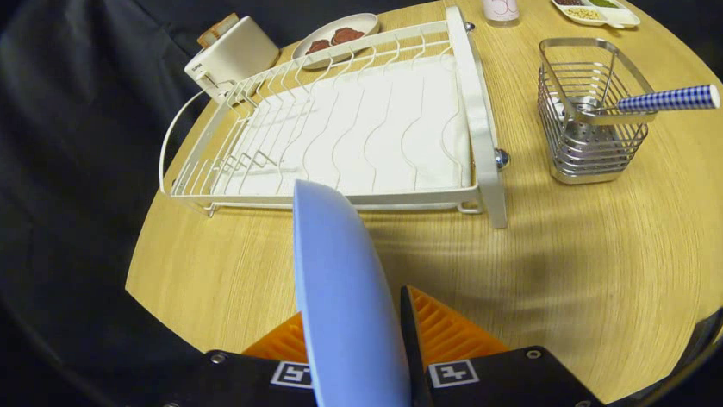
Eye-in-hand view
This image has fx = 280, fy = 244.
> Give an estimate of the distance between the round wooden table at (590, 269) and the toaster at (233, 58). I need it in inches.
About 25.5 inches, straight-line.
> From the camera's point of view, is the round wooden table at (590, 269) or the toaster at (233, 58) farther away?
That would be the toaster.
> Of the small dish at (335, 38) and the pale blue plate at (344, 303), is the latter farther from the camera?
no
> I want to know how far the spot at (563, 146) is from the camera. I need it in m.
Roughly 0.165 metres.
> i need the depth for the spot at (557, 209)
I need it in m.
Depth: 0.190 metres.
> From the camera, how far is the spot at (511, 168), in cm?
The spot at (511, 168) sits about 22.8 centimetres away.
